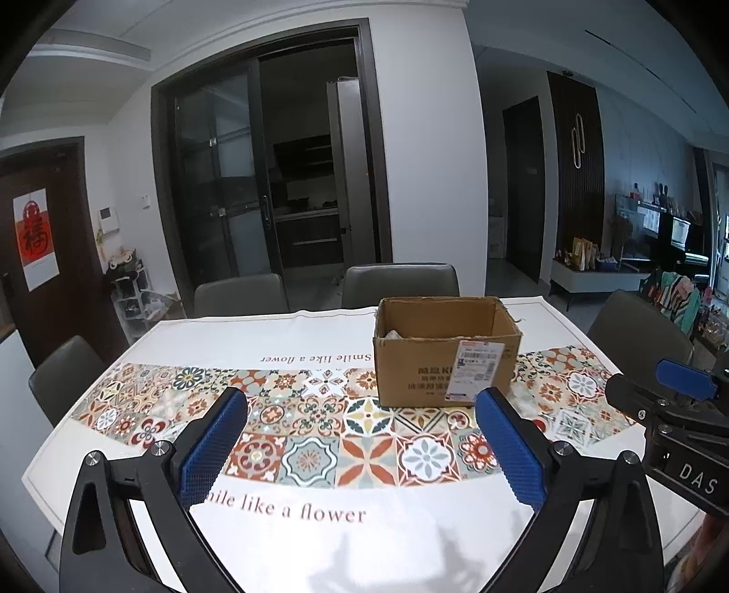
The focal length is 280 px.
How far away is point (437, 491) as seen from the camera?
1.031 feet

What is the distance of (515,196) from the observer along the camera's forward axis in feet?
9.429

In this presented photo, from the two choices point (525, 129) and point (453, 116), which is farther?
point (525, 129)

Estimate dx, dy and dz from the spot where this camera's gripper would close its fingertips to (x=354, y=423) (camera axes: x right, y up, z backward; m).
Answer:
(-0.011, -0.157, -0.321)

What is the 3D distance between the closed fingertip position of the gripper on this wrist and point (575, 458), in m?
0.099

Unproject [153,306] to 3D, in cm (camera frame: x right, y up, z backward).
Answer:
(-149.1, 2.9, -161.4)

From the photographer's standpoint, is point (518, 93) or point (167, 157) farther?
point (518, 93)

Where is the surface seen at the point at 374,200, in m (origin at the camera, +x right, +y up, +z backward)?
(0.073, 0.617, -1.493)

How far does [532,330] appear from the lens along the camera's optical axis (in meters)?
0.639

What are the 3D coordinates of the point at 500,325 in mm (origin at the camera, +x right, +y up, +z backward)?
(255, -28, -468)

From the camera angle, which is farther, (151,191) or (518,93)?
(518,93)

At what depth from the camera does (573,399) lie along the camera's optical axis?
404 mm

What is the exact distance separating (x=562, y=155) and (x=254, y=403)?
2.884 metres

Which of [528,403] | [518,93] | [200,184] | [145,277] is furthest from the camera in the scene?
[518,93]

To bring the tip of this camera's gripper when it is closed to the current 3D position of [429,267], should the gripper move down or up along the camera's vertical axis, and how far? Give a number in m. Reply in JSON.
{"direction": "up", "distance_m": 0.166}

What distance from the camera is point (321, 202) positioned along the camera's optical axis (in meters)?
3.528

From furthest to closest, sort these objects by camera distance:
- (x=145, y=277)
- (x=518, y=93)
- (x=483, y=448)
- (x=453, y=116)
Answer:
(x=518, y=93), (x=145, y=277), (x=453, y=116), (x=483, y=448)

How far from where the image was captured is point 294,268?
3.633 meters

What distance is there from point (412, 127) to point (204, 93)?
141.0 cm

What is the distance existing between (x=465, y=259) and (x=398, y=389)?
1331mm

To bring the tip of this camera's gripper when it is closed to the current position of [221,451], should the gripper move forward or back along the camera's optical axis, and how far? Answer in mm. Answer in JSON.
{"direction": "back", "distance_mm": 47}

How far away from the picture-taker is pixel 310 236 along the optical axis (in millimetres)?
3442

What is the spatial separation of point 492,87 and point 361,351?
11.995 feet

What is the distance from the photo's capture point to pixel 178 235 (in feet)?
5.442

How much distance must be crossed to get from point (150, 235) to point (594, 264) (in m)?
3.697

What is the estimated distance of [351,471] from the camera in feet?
1.190

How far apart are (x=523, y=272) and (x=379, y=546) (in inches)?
136.03
